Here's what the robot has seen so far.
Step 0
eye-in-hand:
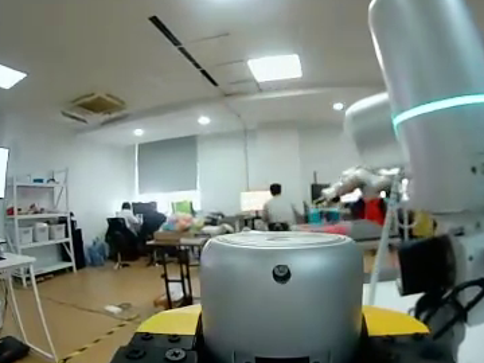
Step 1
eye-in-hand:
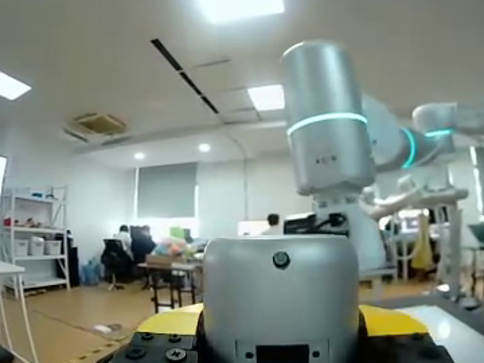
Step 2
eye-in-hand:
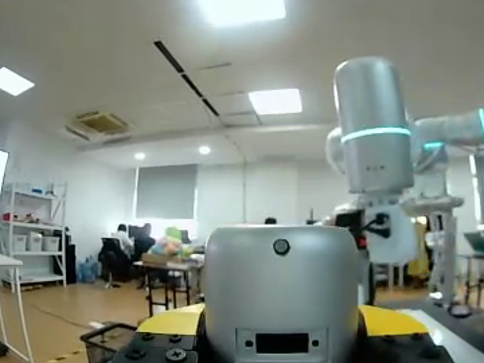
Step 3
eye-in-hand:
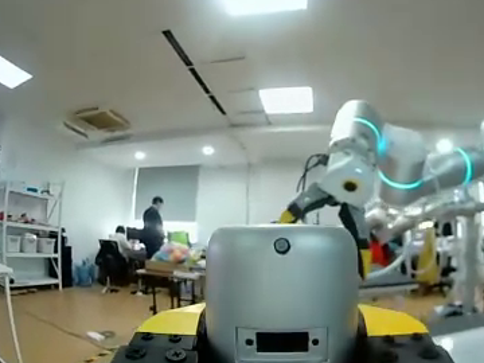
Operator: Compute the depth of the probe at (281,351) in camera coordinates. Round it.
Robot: 7 cm
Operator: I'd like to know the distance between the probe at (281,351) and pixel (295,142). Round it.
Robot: 442 cm
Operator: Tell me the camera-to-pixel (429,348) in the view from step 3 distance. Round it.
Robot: 6 cm
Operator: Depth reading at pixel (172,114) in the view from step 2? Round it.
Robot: 393 cm
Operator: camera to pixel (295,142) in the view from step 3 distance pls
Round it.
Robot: 437 cm
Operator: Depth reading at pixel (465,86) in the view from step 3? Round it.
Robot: 240 cm
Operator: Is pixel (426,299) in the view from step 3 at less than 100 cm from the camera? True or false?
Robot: False
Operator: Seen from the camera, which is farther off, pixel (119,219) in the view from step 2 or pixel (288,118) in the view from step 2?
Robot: Pixel (119,219) in the view from step 2
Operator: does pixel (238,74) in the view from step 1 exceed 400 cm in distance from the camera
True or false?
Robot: False
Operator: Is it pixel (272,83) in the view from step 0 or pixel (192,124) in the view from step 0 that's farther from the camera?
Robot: Pixel (192,124) in the view from step 0
